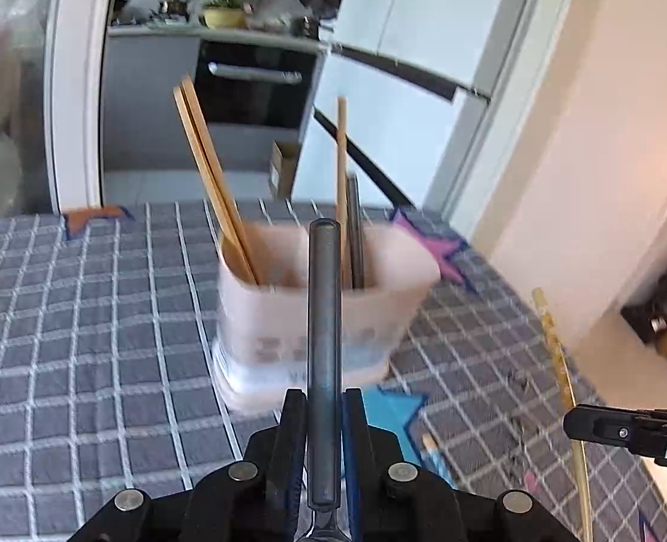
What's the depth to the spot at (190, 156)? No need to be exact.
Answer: It's about 180 cm away.
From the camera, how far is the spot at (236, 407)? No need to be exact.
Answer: It's about 27 cm away.
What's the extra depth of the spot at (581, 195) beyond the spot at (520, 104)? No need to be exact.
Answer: Just about 10 cm.
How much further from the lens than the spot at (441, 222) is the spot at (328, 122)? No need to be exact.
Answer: The spot at (328, 122) is farther by 57 cm.
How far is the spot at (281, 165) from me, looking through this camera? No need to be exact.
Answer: About 168 cm.
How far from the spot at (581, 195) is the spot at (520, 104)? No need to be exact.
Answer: Somewhere around 24 cm.
